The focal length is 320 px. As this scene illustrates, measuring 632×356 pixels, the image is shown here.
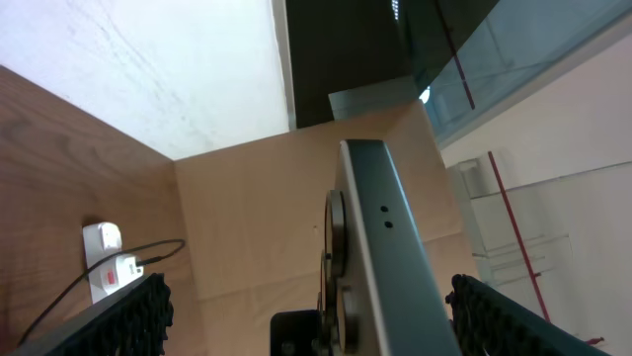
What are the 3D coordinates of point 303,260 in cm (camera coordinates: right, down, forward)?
(-4.1, 22.5, 88.1)

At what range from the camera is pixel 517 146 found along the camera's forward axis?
2554 millimetres

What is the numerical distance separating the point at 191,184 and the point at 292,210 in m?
0.300

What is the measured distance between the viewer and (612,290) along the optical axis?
8.198 feet

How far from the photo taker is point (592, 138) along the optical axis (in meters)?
1.967

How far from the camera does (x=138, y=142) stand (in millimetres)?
742

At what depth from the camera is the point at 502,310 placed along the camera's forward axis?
2.88 inches

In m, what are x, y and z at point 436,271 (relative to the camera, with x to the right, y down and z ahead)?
(0.324, 0.254, 0.876)

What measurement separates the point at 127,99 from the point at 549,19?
139.8cm

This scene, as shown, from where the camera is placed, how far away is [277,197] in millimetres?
906

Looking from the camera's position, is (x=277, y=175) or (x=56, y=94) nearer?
(x=56, y=94)

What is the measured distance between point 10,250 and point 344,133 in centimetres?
74.1

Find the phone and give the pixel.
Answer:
[380, 218]

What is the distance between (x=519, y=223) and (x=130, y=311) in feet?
10.788

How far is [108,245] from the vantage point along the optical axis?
0.489 m

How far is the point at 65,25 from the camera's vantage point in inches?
14.82

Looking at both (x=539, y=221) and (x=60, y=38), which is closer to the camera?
(x=60, y=38)

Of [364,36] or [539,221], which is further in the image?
[539,221]
